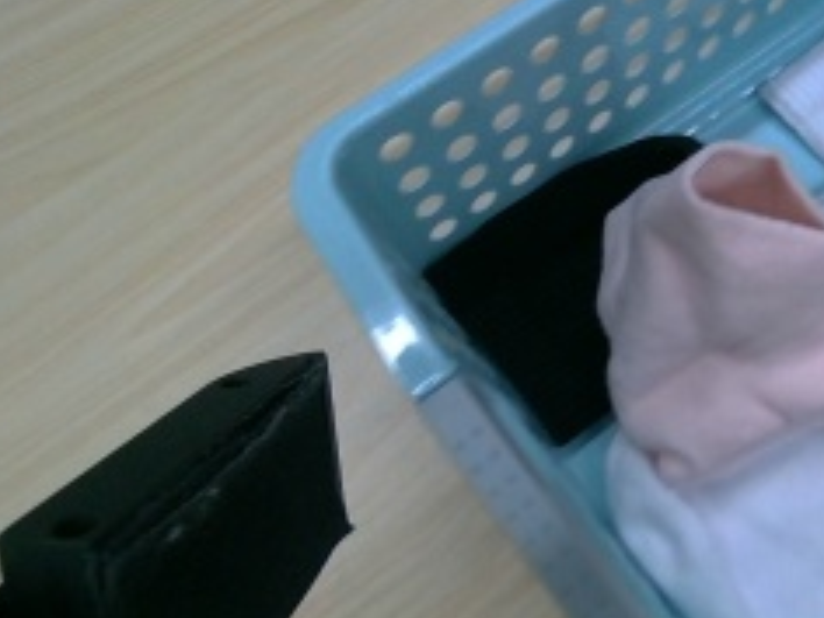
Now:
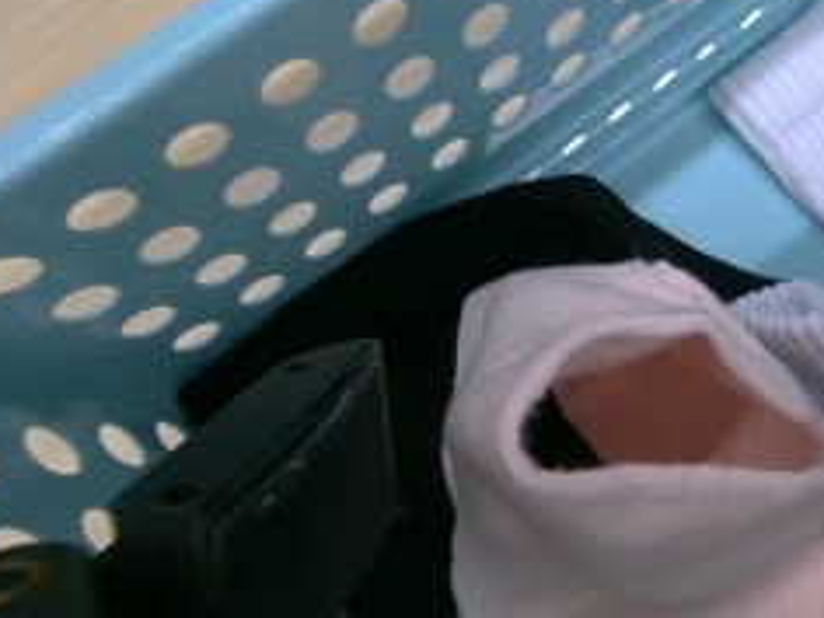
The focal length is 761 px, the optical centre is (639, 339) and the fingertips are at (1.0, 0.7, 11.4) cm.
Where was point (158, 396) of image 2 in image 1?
[417, 269]
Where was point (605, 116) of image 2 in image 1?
[693, 107]
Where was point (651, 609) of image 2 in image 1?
[744, 361]
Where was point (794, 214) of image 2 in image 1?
[818, 166]
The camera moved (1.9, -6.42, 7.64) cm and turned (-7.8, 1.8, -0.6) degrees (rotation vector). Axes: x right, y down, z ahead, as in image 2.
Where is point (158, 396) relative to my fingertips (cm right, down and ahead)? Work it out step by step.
Same point in image 1: (417, 269)
Lens distortion: small
Without the rotation = (417, 269) rotated by (7.8, -1.8, 0.6) degrees = (387, 159)
Shift in y = 159 - 396 = -237 px
Pixels from centre = 159 - 339 = -180 px
Depth = (focal length * move down - pixels from centre * move ahead) / shift = (761 * (-6.42) - (-180) * 7.64) / (-237) = (-4885.62 - (-1375.2)) / (-237) = -3510.42 / (-237) = 14.8 cm
Right of the camera = (x - centre x) * depth / focal length = (158 - 639) * 14.8 / 761 = -9.4 cm
Down from the camera = (y - centre y) * depth / focal length = (396 - 339) * 14.8 / 761 = 1.1 cm
Offset = (right, down, depth) - fingertips = (-9.4, 1.1, 14.8) - (1.0, 0.7, 11.4) = (-10.4, 0.4, 3.4) cm
Is that point where the fingertips would close? no
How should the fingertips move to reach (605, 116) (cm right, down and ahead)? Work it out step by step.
Same point in image 1: (693, 107)
Lens distortion: small
Without the rotation = (693, 107) rotated by (7.8, -1.8, 0.6) degrees = (674, -11)
Shift in y = -11 - 116 = -127 px
Pixels from centre = -11 - 339 = -350 px
Depth = (focal length * move down - pixels from centre * move ahead) / shift = (761 * (-6.42) - (-350) * 7.64) / (-127) = (-4885.62 - (-2674)) / (-127) = -2211.62 / (-127) = 17.4 cm
Right of the camera = (x - centre x) * depth / focal length = (605 - 639) * 17.4 / 761 = -0.8 cm
Down from the camera = (y - centre y) * depth / focal length = (116 - 339) * 17.4 / 761 = -5.1 cm
Offset = (right, down, depth) - fingertips = (-0.8, -5.1, 17.4) - (1.0, 0.7, 11.4) = (-1.8, -5.8, 6.0) cm
Is that point where the fingertips would close? no
